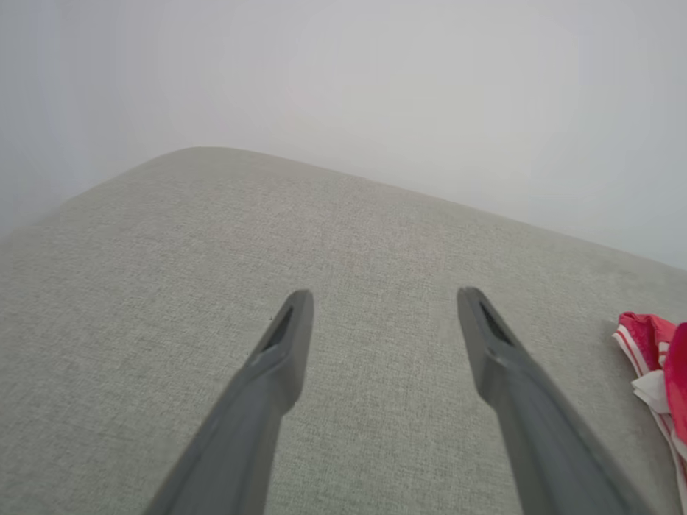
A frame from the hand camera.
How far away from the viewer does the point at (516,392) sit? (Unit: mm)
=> ~67 mm.
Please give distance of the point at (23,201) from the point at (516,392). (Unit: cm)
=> ~96.6 cm.
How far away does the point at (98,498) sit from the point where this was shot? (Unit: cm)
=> ~16.4 cm.
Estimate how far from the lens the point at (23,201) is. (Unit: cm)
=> ~76.1 cm.
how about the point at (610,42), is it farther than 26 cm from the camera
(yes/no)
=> Yes.
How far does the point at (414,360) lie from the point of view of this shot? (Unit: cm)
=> ~23.5 cm.
